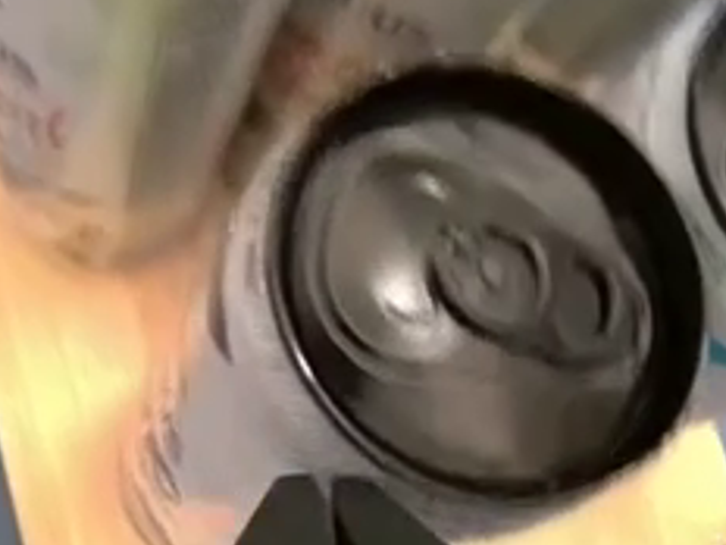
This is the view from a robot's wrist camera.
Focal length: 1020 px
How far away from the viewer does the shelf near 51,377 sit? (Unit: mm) About 242 mm.
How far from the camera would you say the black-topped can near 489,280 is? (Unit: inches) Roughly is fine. About 5 in.
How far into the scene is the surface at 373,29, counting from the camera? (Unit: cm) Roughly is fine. About 19 cm.
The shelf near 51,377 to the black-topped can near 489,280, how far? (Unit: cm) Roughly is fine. About 16 cm.
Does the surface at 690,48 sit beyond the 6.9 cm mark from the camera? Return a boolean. True
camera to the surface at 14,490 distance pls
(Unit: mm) About 233 mm.
